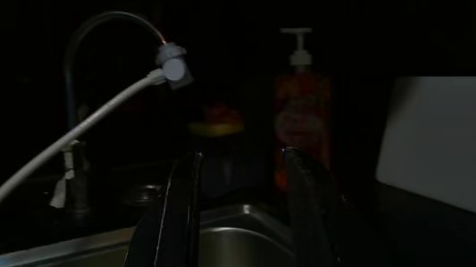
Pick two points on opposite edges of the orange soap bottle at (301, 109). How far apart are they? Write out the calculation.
Physical span ≈ 8.6 cm
Endpoints: (275, 109), (328, 109)
Span in the image = 328 − 275 = 53 px
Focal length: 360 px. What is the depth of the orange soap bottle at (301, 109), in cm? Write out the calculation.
Depth = focal length × physical span / span in the image = 360 × 8.6 / 53 = 58.4 cm
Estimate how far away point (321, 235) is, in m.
0.072
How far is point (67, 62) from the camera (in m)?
0.515
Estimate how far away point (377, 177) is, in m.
0.658
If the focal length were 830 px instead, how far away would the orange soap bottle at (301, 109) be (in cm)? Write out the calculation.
Depth = focal length × physical span / span in the image = 830 × 8.6 / 53 = 134.7 cm
